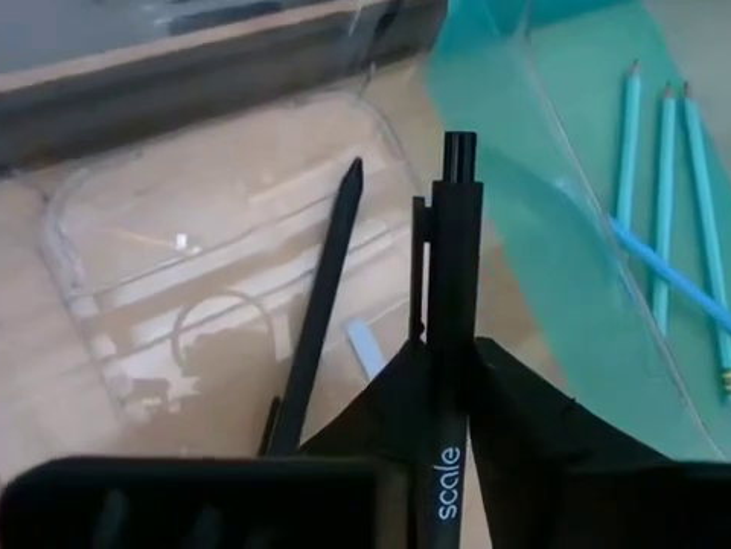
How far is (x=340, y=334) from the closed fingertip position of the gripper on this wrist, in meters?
0.101

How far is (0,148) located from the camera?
180mm

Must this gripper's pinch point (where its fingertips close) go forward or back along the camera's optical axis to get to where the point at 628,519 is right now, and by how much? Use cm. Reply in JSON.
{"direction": "back", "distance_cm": 6.7}

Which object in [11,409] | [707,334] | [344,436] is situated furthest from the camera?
[707,334]

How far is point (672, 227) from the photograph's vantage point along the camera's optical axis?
261 mm

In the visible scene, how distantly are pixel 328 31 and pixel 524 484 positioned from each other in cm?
18.5

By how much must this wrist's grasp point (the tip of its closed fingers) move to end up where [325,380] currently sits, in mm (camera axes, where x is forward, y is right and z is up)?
(92, -34, -22)

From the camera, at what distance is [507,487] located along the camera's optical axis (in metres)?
0.072

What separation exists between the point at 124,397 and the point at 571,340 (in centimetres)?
19.4

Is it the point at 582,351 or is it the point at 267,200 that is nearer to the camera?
the point at 267,200

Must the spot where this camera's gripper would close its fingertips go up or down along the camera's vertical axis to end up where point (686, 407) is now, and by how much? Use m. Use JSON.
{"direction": "down", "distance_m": 0.050}

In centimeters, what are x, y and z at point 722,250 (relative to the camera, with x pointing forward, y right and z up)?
(26.9, 20.7, 1.4)

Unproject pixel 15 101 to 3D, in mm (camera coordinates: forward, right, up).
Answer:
(174, -117, 58)

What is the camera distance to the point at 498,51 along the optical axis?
9.71 inches

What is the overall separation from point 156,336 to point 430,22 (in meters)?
0.176

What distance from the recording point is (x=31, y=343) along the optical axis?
176mm

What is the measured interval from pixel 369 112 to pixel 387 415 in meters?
0.180

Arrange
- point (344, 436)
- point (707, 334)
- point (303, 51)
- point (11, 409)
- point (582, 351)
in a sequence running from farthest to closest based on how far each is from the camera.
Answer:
point (707, 334) → point (582, 351) → point (303, 51) → point (11, 409) → point (344, 436)

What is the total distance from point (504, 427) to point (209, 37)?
0.169m

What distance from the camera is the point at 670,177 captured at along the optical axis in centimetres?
26.3

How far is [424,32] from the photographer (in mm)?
225

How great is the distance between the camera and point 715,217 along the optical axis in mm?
271

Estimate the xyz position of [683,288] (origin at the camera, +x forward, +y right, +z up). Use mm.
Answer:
(253, 171, -8)

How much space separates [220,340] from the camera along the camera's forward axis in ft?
0.630

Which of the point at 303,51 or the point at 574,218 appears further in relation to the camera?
the point at 574,218
